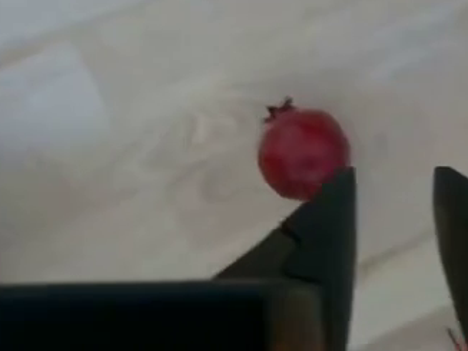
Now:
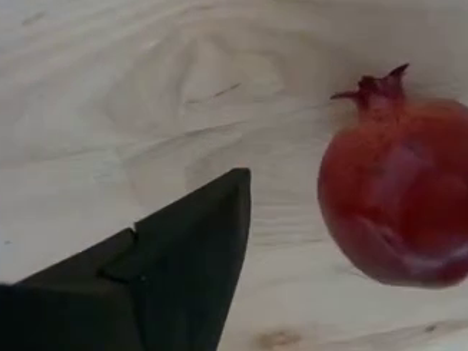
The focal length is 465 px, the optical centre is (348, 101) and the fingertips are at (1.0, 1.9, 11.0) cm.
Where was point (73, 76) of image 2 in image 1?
[136, 145]
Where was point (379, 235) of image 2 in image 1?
[279, 164]
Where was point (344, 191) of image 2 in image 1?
[267, 151]
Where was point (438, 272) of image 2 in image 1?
[310, 175]
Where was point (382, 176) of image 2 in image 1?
[282, 140]
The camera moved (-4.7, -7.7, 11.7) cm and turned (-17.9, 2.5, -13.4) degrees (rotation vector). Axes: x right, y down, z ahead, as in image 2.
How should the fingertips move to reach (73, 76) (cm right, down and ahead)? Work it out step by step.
Same point in image 1: (136, 145)
Lens distortion: small
With the camera's turn undone = (136, 145) rotated by (17.9, -2.5, 13.4) degrees = (115, -58)
Disparity in y = -58 - 76 = -134 px
Pixels from centre = -58 - 101 = -159 px
Depth = (focal length · move down - pixels from centre · move ahead) / disparity = (465 · (-7.7) - (-159) · 11.7) / (-134) = (-3580.5 - (-1860.3)) / (-134) = -1720.2 / (-134) = 12.8 cm
Right of the camera = (x - centre x) · depth / focal length = (73 - 348) · 12.8 / 465 = -7.6 cm
Down from the camera = (y - centre y) · depth / focal length = (76 - 101) · 12.8 / 465 = -0.7 cm
From the fingertips = (right, down, depth) - fingertips = (-7.6, -0.7, 12.8) - (1.0, 1.9, 11.0) = (-8.6, -2.6, 1.8) cm
Between the fingers? no
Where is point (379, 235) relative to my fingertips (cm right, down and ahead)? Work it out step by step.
Same point in image 1: (279, 164)
Lens distortion: small
With the camera's turn undone = (279, 164) rotated by (17.9, -2.5, 13.4) degrees = (261, -2)
Disparity in y = -2 - 235 = -237 px
Pixels from centre = -2 - 101 = -103 px
Depth = (focal length · move down - pixels from centre · move ahead) / disparity = (465 · (-7.7) - (-103) · 11.7) / (-237) = (-3580.5 - (-1205.1)) / (-237) = -2375.4 / (-237) = 10.0 cm
Right of the camera = (x - centre x) · depth / focal length = (379 - 348) · 10.0 / 465 = 0.7 cm
Down from the camera = (y - centre y) · depth / focal length = (235 - 101) · 10.0 / 465 = 2.9 cm
From the fingertips = (right, down, depth) - fingertips = (0.7, 2.9, 10.0) - (1.0, 1.9, 11.0) = (-0.3, 1.0, -1.0) cm
Between the fingers? yes
